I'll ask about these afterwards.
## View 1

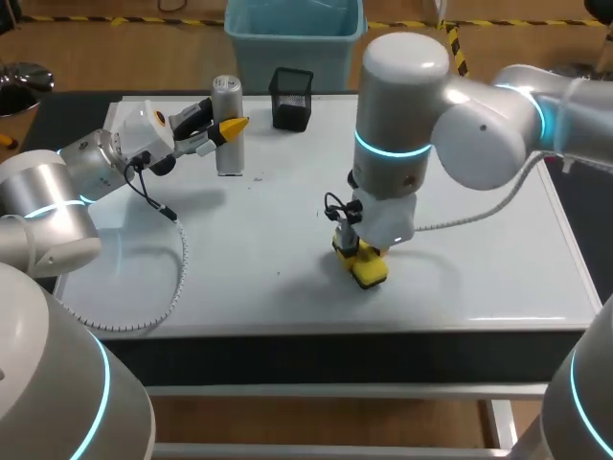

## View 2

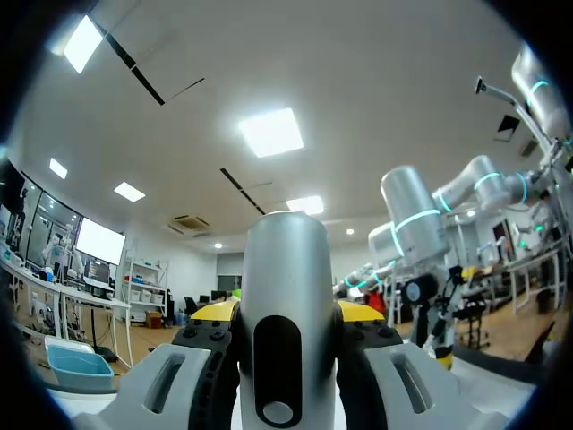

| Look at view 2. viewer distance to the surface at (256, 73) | 1.25 metres |
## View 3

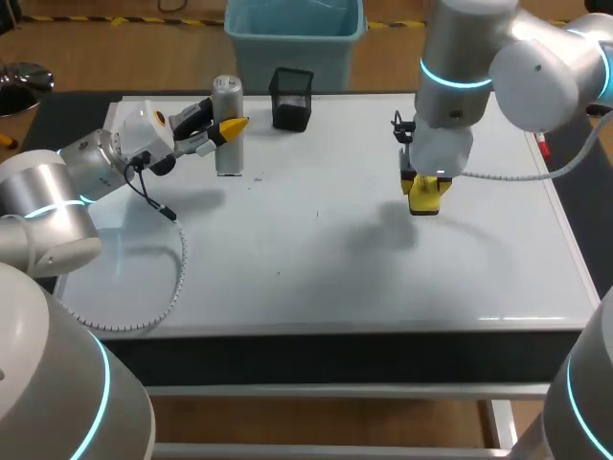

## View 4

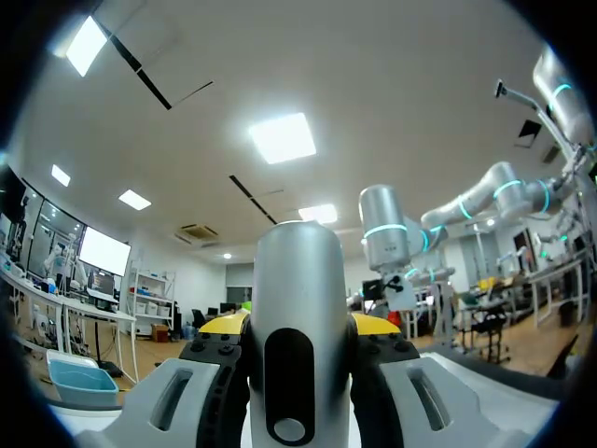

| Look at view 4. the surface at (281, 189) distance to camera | 2.81 metres |
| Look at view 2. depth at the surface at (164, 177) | 2.46 metres |
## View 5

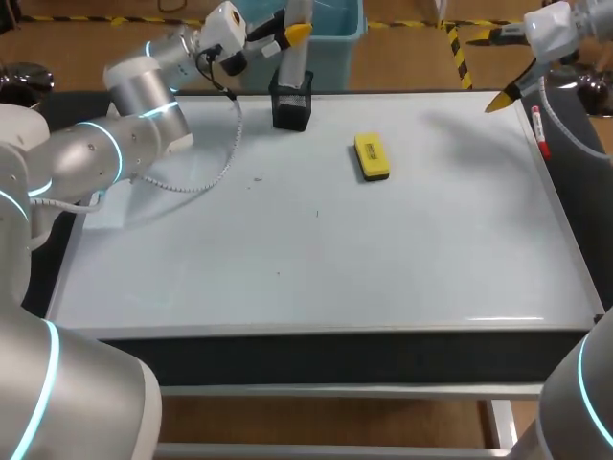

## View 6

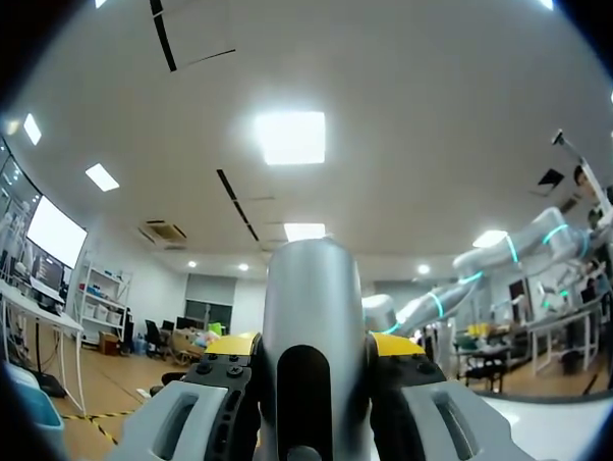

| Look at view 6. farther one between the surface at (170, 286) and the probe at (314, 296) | the surface at (170, 286) |
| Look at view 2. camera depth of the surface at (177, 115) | 1.52 metres |
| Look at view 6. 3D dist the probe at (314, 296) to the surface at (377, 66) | 1.73 metres |
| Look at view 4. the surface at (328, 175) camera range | 2.57 metres |
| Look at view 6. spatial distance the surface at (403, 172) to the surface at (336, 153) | 0.78 metres |
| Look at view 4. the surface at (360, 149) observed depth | 2.12 metres |
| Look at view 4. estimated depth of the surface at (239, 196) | 2.91 metres |
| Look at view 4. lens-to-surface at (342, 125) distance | 1.80 metres |
